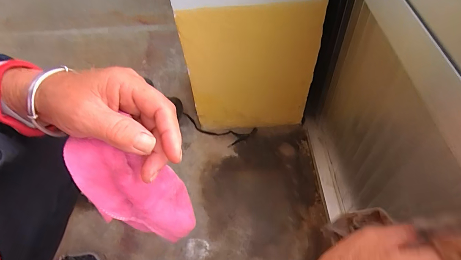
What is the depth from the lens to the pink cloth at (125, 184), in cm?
30.8
